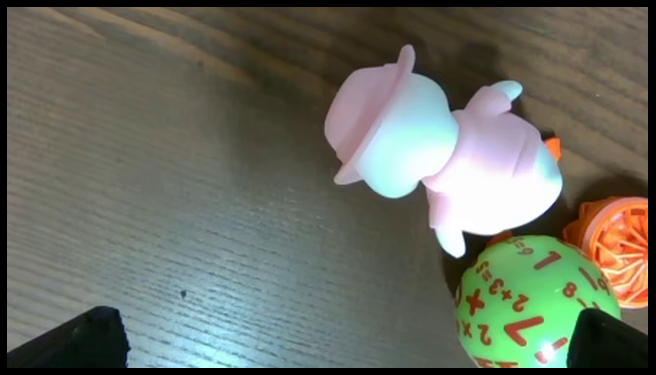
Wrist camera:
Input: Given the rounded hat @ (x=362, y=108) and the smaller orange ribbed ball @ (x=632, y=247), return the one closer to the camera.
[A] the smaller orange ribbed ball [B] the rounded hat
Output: [B] the rounded hat
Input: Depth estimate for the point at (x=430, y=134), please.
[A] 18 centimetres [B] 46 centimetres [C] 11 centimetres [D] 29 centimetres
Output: [A] 18 centimetres
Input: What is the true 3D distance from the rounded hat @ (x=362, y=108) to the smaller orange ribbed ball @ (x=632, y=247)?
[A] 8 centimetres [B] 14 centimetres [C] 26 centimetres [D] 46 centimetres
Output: [B] 14 centimetres
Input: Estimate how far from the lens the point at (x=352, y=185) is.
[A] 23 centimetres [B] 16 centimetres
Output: [A] 23 centimetres
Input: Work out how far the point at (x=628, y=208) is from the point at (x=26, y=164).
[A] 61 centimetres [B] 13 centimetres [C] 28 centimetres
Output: [C] 28 centimetres
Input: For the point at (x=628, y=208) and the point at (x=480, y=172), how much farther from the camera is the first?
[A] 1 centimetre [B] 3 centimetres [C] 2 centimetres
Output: [B] 3 centimetres
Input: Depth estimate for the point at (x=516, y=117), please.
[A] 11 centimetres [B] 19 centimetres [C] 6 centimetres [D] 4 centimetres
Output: [B] 19 centimetres
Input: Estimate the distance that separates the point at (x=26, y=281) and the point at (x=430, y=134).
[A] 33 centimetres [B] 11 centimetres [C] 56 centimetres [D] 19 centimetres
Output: [D] 19 centimetres
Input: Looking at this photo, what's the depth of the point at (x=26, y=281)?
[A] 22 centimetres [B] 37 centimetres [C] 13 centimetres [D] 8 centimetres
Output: [A] 22 centimetres
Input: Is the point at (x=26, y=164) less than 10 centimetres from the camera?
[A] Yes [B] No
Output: [B] No
